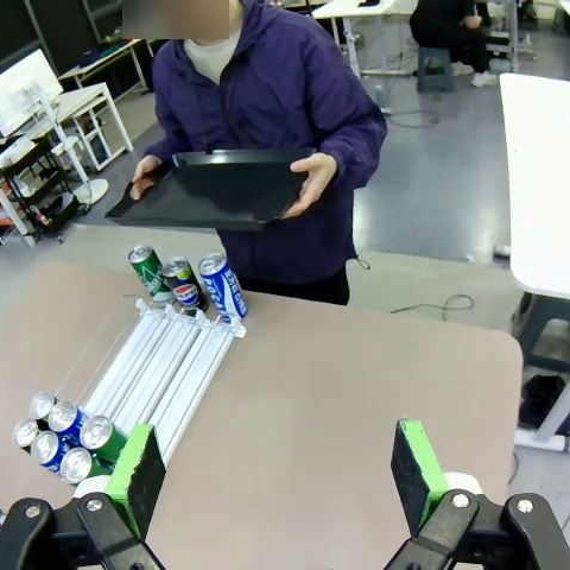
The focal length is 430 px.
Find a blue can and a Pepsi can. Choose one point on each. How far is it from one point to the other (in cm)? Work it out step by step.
Blue can: pixel (219, 278), depth ≈ 70.4 cm
Pepsi can: pixel (179, 276), depth ≈ 73.8 cm
Gap across the image ≈ 7.6 cm
Depth gap = 73.8 − 70.4 = 3.4 cm
Distance = √(gap across the image² + depth gap²) = √(7.6² + 3.4²) = 8.3 cm
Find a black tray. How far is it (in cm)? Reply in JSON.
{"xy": [221, 189], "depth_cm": 72.4}
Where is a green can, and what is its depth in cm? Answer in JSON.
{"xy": [141, 255], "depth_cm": 76.6}
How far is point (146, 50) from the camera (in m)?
4.502
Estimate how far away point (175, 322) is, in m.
0.806
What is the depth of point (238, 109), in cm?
70.9
